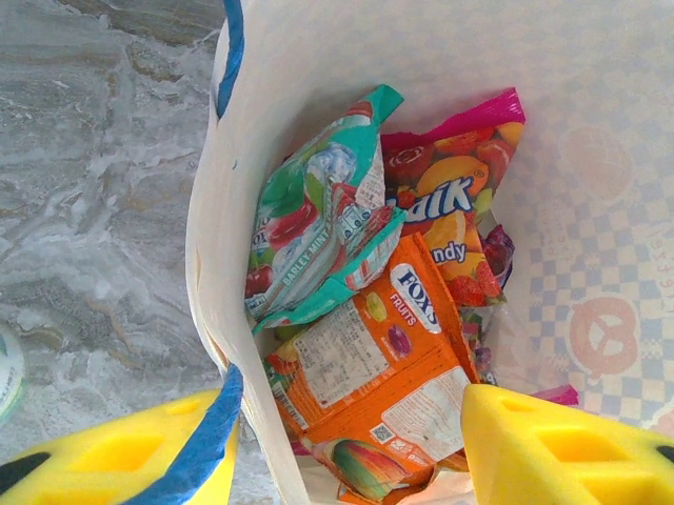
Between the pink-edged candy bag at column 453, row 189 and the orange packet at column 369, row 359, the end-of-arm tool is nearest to the orange packet.
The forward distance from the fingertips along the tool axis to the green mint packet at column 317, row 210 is 16 cm.
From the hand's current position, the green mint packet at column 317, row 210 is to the left.
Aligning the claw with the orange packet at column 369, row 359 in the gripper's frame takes 1 cm right and 9 cm down.
